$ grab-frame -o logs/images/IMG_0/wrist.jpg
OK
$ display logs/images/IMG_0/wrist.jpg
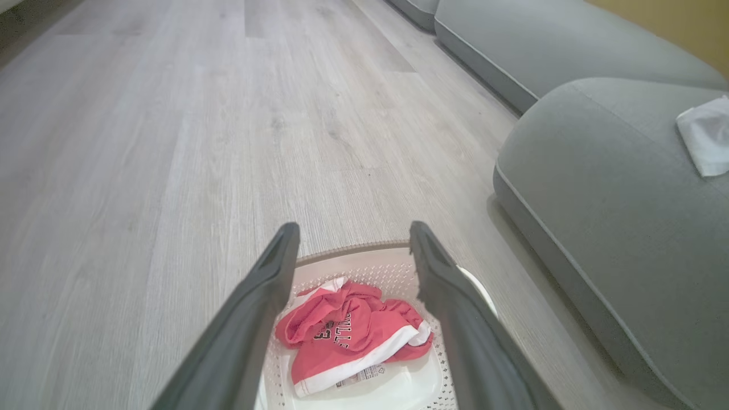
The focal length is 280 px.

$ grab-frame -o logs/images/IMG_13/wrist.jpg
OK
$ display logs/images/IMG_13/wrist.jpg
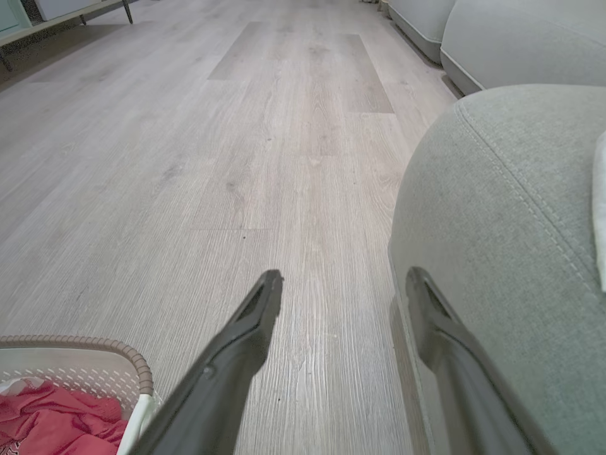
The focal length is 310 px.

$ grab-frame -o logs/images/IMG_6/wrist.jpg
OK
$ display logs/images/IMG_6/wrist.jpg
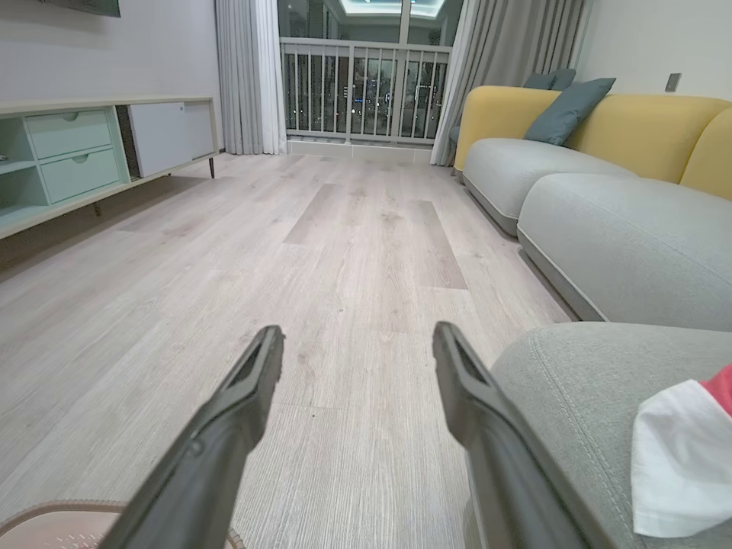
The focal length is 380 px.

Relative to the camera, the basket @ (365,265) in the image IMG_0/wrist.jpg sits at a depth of 17.7 inches.
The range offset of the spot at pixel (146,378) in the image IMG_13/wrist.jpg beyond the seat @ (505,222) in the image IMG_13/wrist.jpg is 4.6 inches.
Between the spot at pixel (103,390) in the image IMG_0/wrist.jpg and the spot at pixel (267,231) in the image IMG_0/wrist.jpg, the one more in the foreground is the spot at pixel (103,390) in the image IMG_0/wrist.jpg.
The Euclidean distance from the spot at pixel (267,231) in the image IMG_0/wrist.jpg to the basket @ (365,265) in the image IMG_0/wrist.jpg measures 10.0 inches.
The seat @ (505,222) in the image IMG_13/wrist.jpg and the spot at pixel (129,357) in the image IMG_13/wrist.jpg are 14.2 inches apart.
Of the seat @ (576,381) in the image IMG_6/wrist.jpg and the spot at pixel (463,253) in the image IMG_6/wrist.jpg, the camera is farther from the spot at pixel (463,253) in the image IMG_6/wrist.jpg.
